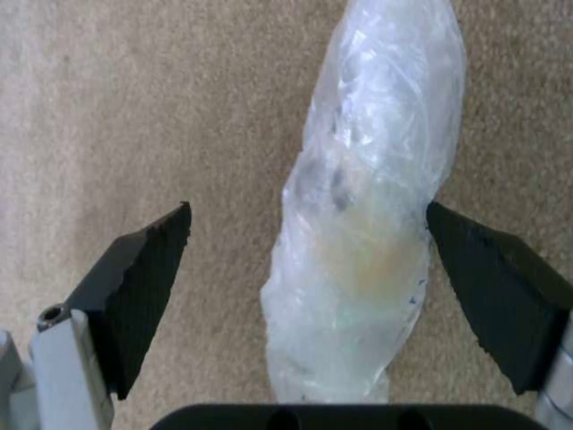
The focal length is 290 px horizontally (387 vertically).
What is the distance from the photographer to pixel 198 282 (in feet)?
0.617

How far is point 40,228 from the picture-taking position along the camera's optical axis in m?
0.288

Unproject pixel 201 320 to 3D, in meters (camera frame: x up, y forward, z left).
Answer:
(-0.053, 0.187, 0.055)

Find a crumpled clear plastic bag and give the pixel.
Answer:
(364,197)

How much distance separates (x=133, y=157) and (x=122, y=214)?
3.5 cm

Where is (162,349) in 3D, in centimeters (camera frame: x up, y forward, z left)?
(-7.3, 20.4, 8.8)

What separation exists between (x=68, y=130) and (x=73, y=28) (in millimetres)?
68

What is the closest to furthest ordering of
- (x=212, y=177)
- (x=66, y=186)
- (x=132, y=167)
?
(x=212, y=177), (x=132, y=167), (x=66, y=186)

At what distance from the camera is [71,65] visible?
0.258 meters

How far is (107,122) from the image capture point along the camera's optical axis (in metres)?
0.234

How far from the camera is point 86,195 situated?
9.79 inches

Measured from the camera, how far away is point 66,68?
26.3cm

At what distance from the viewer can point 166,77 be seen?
0.201 metres

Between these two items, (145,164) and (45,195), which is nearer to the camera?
(145,164)

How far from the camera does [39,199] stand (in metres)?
0.289

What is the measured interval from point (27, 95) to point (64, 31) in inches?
3.27

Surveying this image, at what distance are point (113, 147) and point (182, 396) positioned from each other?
153mm

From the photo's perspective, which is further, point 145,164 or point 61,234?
point 61,234
